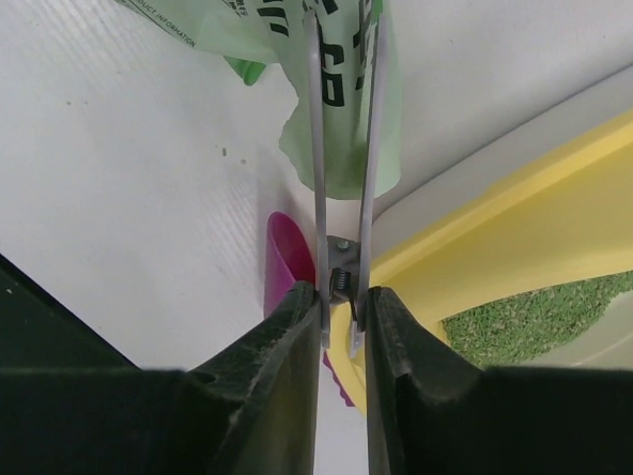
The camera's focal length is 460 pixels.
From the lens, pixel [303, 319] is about 4.4 in away.
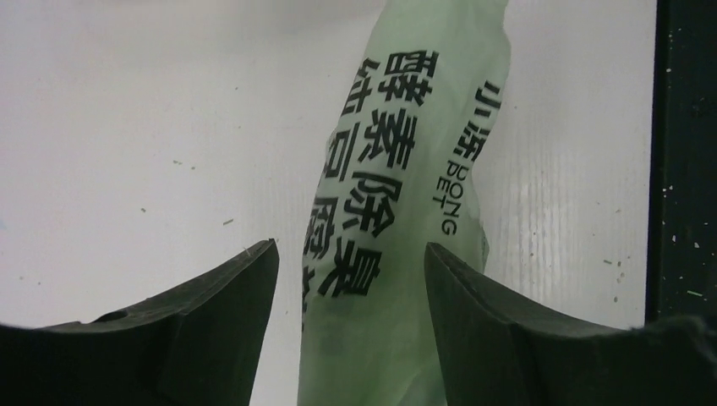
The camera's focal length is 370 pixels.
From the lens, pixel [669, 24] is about 10.5 in away.
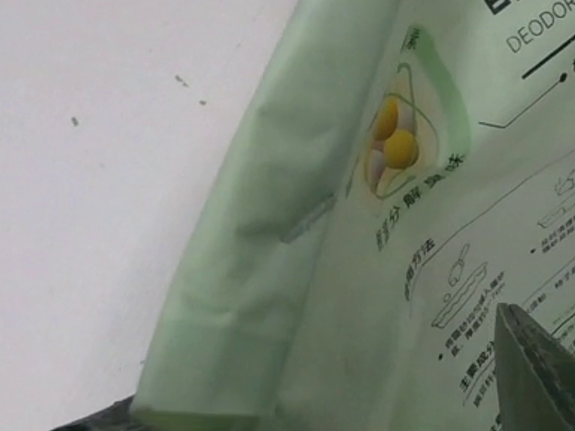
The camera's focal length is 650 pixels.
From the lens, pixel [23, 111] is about 15.4 in away.
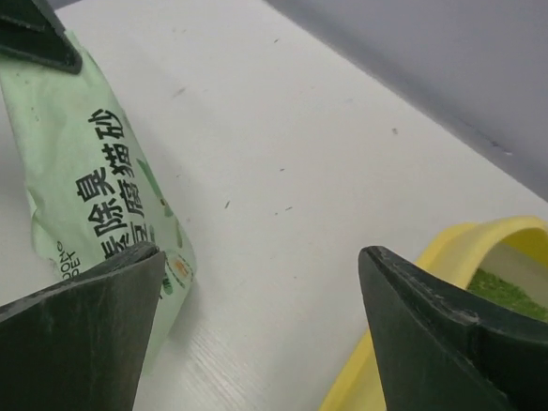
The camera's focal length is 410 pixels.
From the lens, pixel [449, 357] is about 3.1 in away.
